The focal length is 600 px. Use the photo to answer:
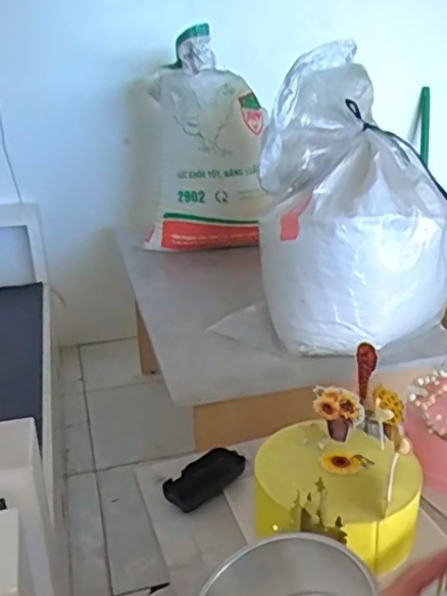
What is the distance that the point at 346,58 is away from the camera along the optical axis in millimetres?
1250

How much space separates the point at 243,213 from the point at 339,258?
61.5cm

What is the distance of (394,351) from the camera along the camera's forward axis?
1089 mm

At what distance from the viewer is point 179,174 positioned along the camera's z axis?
5.262 ft

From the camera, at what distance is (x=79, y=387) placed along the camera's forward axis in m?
1.940

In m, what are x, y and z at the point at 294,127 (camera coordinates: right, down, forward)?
(0.128, -0.306, 1.100)

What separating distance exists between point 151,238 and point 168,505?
1.024 metres

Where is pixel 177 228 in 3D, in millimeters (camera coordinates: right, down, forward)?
(-121, -181, 1597)

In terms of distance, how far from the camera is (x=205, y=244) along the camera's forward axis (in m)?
1.621

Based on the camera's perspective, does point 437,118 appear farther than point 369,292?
Yes

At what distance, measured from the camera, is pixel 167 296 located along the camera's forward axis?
128.8cm

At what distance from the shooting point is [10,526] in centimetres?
62.9

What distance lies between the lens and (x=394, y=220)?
101.2cm

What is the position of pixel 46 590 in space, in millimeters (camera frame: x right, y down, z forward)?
(-238, 392, 799)

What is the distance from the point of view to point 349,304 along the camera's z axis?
40.36 inches

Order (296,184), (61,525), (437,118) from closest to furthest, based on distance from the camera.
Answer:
(296,184) < (61,525) < (437,118)

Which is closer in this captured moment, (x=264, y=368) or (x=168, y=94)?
(x=264, y=368)

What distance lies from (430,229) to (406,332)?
0.190 meters

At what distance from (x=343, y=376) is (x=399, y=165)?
385 millimetres

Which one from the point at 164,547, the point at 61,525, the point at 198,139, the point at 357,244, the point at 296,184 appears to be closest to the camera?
the point at 164,547

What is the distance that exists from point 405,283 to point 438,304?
0.105 meters

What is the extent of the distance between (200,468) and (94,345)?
1423mm

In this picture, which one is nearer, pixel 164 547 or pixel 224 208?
pixel 164 547
